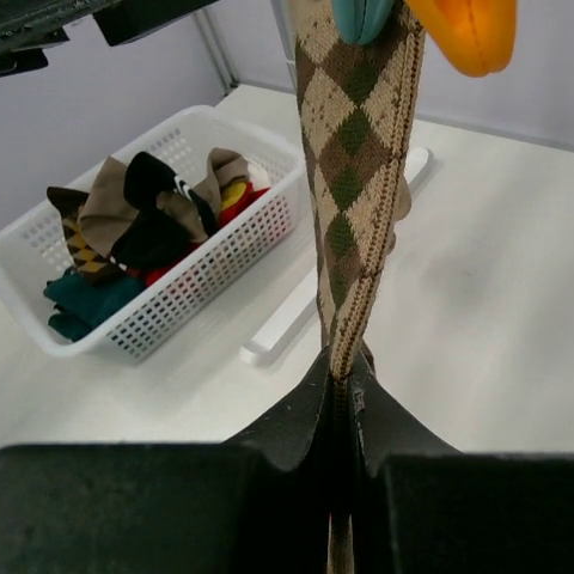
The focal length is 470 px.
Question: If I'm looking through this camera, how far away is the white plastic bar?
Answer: 50.4 centimeters

